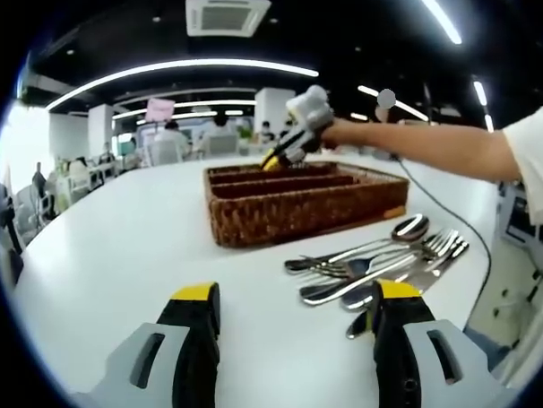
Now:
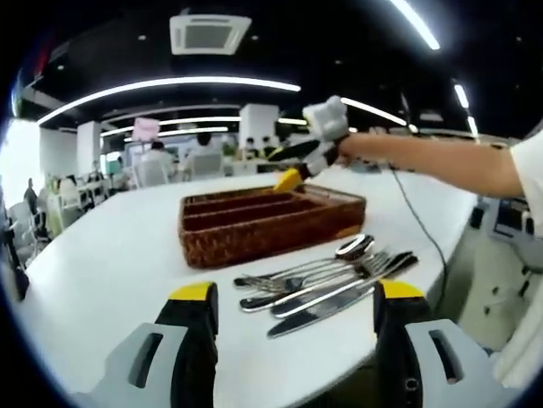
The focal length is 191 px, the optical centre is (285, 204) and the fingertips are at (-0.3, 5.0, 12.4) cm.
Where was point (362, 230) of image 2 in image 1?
[407, 211]
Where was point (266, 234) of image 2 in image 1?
[317, 207]
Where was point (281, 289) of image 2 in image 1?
[348, 273]
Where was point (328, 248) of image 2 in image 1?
[381, 228]
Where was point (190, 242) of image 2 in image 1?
[224, 214]
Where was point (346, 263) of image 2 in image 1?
[406, 245]
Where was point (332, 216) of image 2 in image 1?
[380, 193]
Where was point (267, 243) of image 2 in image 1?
[317, 218]
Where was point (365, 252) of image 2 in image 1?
[423, 233]
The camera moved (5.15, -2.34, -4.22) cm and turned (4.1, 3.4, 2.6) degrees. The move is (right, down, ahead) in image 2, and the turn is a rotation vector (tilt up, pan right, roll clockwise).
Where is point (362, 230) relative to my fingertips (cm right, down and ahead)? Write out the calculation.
In image 1: (407, 211)
Lens distortion: too large to triangulate
Estimated depth ≈ 34.6 cm
Right of the camera ≈ 14.9 cm
Down from the camera ≈ 5.0 cm
From the fingertips = (right, down, depth) - fingertips = (14.9, 5.0, 34.6) - (-0.3, 5.0, 12.4) = (15.2, 0.0, 22.2) cm
Would closing now pinch that exact spot? no
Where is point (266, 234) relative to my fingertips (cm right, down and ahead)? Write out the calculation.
In image 1: (317, 207)
Lens distortion: small
Corrected for the turn = (317, 207) rotated by (-4.1, -3.4, -2.6) degrees = (306, 219)
Disparity in x = 306 - 266 = 40 px
Pixels from centre = 306 - 285 = 21 px
Depth = (focal length × move right - pixels from centre × move ahead) / disparity = (191 × 5.15 - 21 × (-4.22)) / 40 = (983.65 - (-88.62)) / 40 = 1072.27 / 40 = 26.8 cm
Right of the camera = (x - centre x) × depth / focal length = (266 - 285) × 26.8 / 191 = -2.7 cm
Down from the camera = (y - centre y) × depth / focal length = (234 - 204) × 26.8 / 191 = 4.2 cm
From the fingertips = (right, down, depth) - fingertips = (-2.7, 4.2, 26.8) - (-0.3, 5.0, 12.4) = (-2.4, -0.8, 14.4) cm
Would closing now pinch that exact spot? no
